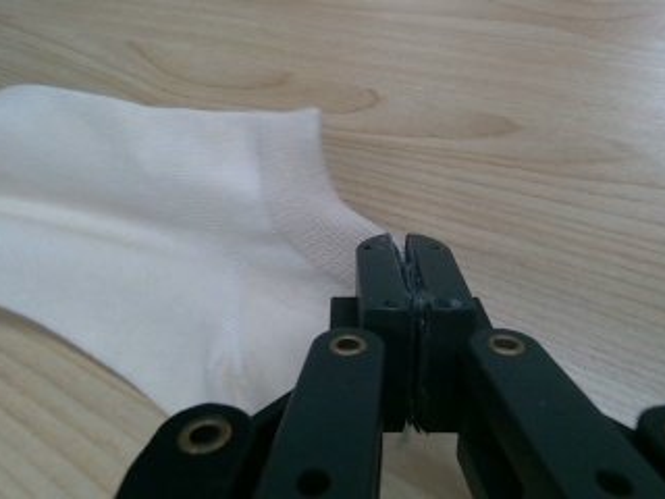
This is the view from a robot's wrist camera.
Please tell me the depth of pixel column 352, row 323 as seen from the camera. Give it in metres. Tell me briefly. Seen from the camera, pixel column 352, row 323 lies at a depth of 0.083 m.
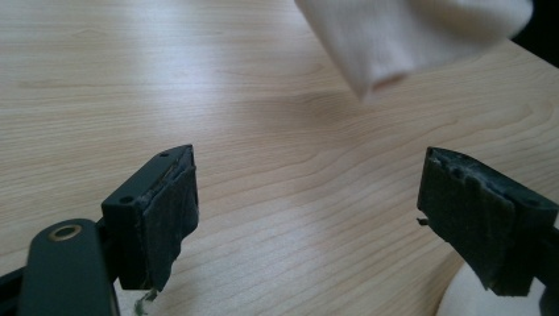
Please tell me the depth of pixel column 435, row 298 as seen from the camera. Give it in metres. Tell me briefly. Seen from the camera, pixel column 435, row 298 lies at a depth of 0.136 m.
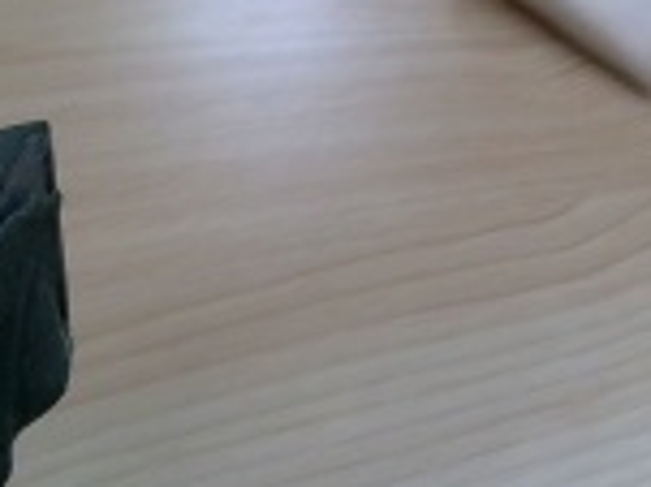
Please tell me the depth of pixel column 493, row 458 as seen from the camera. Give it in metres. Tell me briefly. Seen from the camera, pixel column 493, row 458 lies at a depth of 0.195 m.
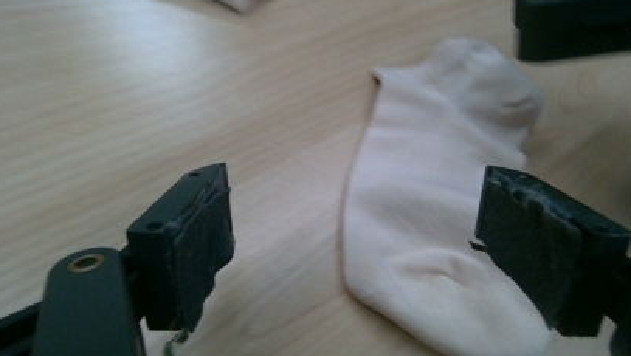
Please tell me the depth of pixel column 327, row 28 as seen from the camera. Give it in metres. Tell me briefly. Seen from the camera, pixel column 327, row 28 lies at a depth of 0.219 m.
